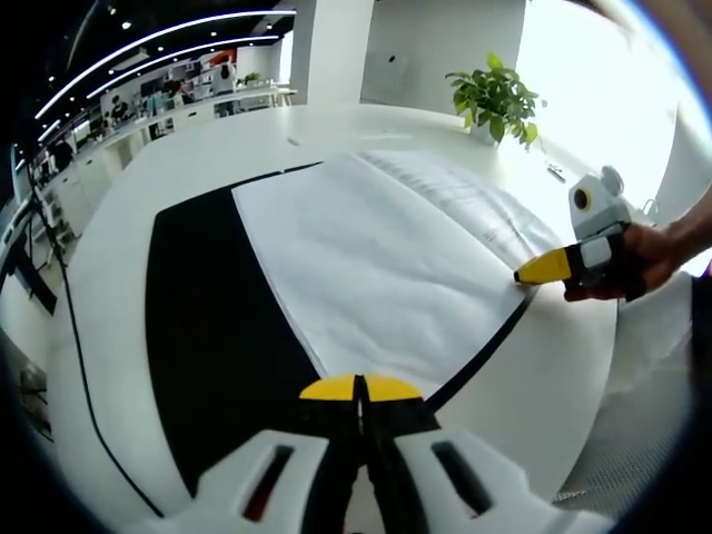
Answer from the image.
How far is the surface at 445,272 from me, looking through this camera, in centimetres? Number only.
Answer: 18.0
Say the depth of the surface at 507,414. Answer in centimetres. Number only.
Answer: 10.6
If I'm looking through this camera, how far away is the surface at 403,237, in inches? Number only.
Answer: 8.1
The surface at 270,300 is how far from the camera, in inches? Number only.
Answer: 6.0
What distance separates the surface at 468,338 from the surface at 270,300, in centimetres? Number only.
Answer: 13.8
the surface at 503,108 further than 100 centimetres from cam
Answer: Nope.
